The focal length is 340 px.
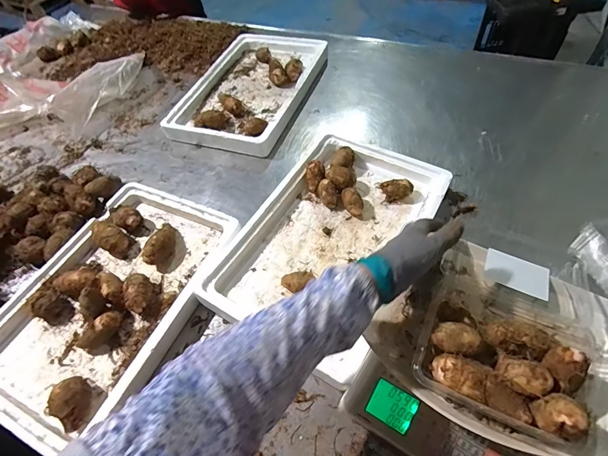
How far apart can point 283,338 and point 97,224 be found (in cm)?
53.4

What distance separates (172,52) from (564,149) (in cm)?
118.8

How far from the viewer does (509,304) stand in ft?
1.51

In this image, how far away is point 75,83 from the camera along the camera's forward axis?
0.92 meters

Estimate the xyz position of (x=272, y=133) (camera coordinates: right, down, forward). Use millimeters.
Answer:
(-75, -227, 825)

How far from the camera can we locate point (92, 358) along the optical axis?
566 mm

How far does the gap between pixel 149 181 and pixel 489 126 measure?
0.85m

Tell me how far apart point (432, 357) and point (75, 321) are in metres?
0.58

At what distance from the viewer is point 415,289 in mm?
481

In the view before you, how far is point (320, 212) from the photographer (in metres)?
0.69

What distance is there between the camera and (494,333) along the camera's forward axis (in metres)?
0.39

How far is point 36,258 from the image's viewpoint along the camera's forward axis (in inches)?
27.47

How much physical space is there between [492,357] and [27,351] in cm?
71.5

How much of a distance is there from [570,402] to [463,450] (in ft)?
0.52

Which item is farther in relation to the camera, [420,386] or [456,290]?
[456,290]

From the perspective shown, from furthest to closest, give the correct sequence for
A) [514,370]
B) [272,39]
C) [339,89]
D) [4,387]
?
[272,39]
[339,89]
[4,387]
[514,370]

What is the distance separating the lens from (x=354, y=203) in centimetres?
66.3

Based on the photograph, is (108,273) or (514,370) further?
(108,273)

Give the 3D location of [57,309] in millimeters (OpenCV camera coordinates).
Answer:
(-439, 145, 613)

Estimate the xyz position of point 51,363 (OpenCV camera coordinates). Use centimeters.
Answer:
(-41.4, 22.2, 56.5)

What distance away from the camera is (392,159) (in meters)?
0.74

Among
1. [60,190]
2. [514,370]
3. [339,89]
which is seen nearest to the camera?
[514,370]
